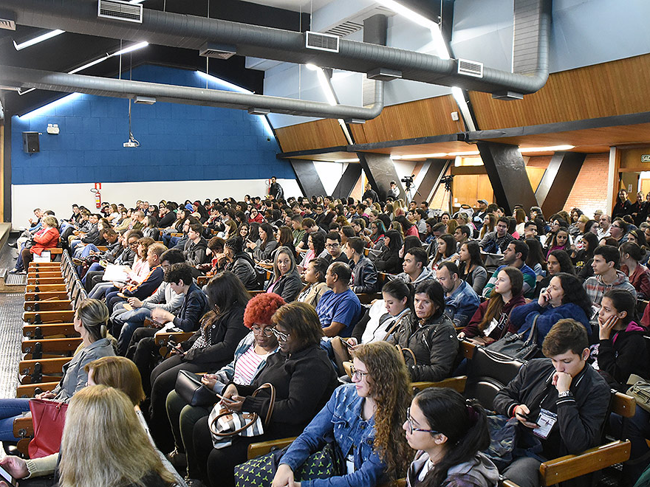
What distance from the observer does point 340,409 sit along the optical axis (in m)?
2.27

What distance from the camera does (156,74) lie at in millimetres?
17616

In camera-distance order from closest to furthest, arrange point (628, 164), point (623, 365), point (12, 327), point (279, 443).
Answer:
point (279, 443)
point (623, 365)
point (12, 327)
point (628, 164)

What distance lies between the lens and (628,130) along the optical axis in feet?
29.8

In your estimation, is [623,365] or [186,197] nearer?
[623,365]

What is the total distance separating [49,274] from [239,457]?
5626mm

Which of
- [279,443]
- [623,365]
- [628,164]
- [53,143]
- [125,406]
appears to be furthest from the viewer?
[53,143]

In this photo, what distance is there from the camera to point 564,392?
2.28 meters

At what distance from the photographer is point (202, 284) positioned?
18.7 feet

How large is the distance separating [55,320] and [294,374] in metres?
3.17

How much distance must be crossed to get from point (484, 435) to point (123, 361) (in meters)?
1.56

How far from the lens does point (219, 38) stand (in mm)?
6485

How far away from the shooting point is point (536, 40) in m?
8.94

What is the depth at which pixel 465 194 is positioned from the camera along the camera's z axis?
1653cm

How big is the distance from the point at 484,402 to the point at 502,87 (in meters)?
6.83

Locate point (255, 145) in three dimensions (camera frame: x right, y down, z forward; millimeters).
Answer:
(-2464, -3493, 19486)

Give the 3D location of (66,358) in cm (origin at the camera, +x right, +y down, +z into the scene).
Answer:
(-170, 75, 359)

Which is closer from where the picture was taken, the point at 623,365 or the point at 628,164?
the point at 623,365

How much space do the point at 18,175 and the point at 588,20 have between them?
15.1m

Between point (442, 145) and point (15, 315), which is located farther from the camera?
point (442, 145)

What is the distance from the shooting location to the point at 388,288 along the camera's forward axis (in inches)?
134

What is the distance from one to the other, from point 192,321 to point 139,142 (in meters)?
14.9

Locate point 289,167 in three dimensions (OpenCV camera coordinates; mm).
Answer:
(-1336, -2854, 20369)
